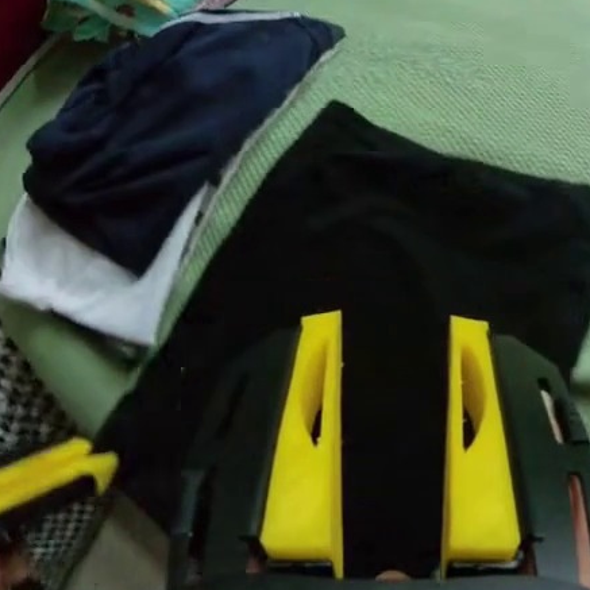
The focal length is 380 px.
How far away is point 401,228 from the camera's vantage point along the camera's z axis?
28.2 centimetres

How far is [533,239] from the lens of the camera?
0.250 metres

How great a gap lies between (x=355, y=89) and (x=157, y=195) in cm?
21.7

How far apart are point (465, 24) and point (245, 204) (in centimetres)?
34.2

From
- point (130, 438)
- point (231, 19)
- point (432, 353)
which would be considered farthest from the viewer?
point (231, 19)

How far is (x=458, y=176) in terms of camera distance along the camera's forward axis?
0.283 metres

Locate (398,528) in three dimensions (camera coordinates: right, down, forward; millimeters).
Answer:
(64, 160, 221)

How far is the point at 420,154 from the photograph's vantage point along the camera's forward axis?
29.9cm

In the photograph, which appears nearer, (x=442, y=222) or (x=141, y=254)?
(x=442, y=222)

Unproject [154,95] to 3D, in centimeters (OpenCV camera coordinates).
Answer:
(-16.0, -21.1, 37.5)

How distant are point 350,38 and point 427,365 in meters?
0.391

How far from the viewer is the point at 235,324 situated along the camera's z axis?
11.90 inches

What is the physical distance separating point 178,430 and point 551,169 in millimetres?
383

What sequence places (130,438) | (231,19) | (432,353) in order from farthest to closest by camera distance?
(231,19)
(130,438)
(432,353)

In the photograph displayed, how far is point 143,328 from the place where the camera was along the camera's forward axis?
0.325 meters

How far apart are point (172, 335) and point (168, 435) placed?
8.3cm

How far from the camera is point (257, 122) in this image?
0.349 m

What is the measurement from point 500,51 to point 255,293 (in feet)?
1.205

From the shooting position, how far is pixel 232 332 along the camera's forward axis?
0.988 ft

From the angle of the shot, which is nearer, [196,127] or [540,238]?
[540,238]

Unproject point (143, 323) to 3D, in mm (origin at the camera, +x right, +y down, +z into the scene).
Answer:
(-134, 22, 327)

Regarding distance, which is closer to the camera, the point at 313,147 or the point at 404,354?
the point at 404,354

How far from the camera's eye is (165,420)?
30.4cm
